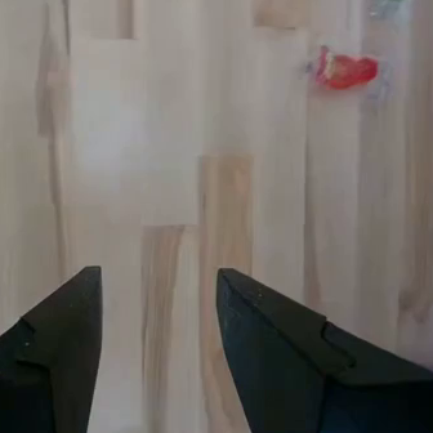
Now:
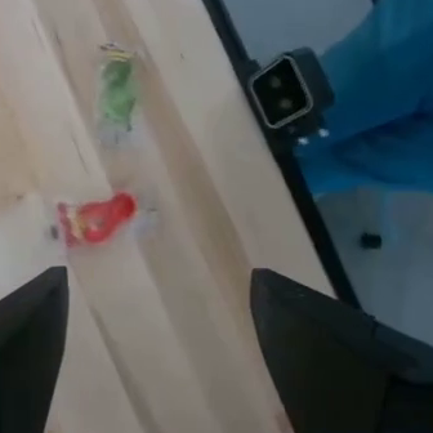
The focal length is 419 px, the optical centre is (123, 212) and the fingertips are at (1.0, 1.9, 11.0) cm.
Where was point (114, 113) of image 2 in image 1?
out of view
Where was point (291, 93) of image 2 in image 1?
out of view
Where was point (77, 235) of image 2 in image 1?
[327, 76]
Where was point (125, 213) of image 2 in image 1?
[366, 77]
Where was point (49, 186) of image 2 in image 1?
[317, 26]
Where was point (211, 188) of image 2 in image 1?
out of view
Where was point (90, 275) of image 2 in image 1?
[318, 114]
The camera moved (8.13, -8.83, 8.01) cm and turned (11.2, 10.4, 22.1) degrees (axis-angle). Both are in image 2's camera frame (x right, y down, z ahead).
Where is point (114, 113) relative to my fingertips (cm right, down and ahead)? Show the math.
Same point in image 1: out of view, so can't triangulate
Depth ~ 29.0 cm
Right of the camera = (x - centre x) * depth / focal length = (114 - 123) * 29.0 / 419 = -0.6 cm
Down from the camera = (y - centre y) * depth / focal length = (113 - 212) * 29.0 / 419 = -6.9 cm
From the fingertips = (right, down, depth) - fingertips = (-0.6, -6.9, 29.0) - (1.0, 1.9, 11.0) = (-1.6, -8.8, 18.0) cm
Is that point where the fingertips would close? no
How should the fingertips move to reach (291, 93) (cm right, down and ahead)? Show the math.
Same point in image 1: out of view, so can't triangulate
Depth ~ 29.8 cm
Right of the camera ~ 12.1 cm
Down from the camera ~ -8.6 cm
From the fingertips = (right, down, depth) - fingertips = (12.1, -8.6, 29.8) - (1.0, 1.9, 11.0) = (11.1, -10.5, 18.8) cm
Is that point where the fingertips would close? no
